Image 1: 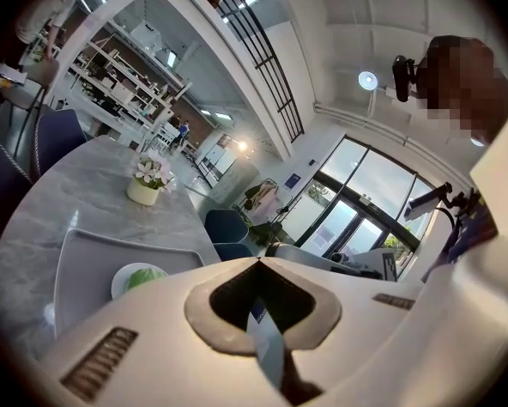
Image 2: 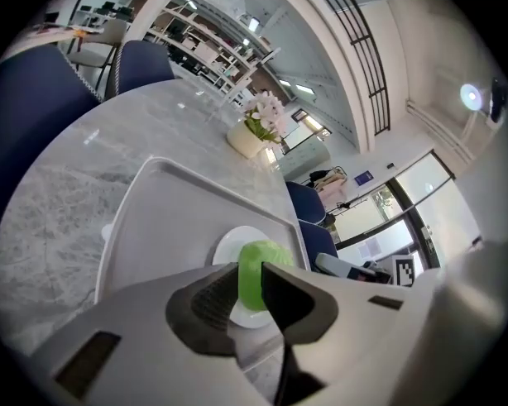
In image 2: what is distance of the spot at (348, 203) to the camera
8.4ft
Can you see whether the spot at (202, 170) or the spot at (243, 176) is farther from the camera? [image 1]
the spot at (202, 170)
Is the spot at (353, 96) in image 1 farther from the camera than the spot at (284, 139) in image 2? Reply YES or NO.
NO
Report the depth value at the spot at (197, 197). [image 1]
11.6ft
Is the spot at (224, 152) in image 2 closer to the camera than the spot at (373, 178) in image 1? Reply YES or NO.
YES
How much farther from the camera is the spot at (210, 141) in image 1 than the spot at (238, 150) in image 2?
17.7ft
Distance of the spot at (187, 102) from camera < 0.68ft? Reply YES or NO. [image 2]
NO
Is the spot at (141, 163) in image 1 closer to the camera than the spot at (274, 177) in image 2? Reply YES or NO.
YES
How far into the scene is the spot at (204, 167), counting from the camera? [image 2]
0.8ft
